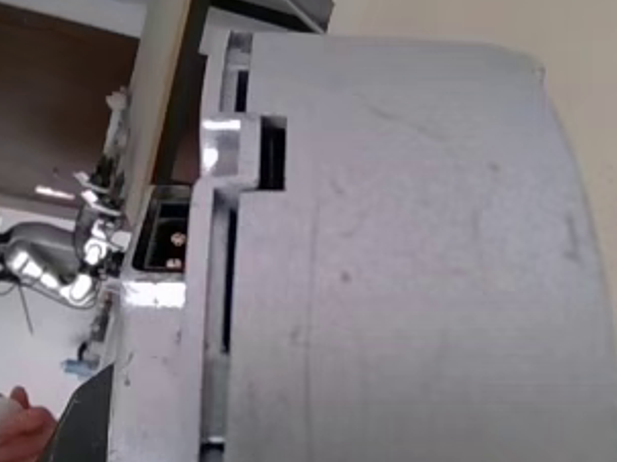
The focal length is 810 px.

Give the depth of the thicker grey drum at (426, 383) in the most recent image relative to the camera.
0.058 metres
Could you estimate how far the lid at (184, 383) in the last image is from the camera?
0.060 metres
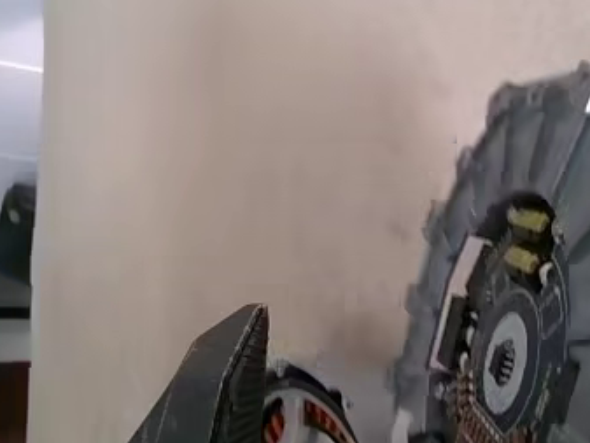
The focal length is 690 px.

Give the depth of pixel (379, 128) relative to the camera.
0.196 metres
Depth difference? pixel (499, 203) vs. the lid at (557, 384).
0.025 metres
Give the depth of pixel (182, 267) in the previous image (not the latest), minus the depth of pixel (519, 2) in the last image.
-0.085 metres
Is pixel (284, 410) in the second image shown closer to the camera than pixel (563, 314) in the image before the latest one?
nope
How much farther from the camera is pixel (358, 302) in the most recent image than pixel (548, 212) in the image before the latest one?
0.130 metres
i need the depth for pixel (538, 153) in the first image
0.068 metres
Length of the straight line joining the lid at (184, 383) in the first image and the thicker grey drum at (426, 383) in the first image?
0.018 metres
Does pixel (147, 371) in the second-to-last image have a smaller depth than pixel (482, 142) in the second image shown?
yep
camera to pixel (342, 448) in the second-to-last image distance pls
0.057 metres
